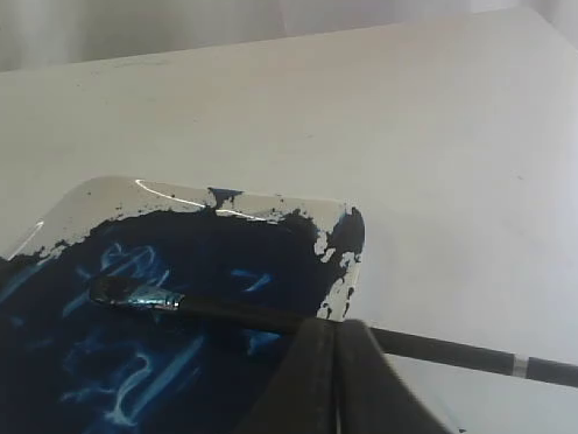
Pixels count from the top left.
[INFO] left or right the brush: left
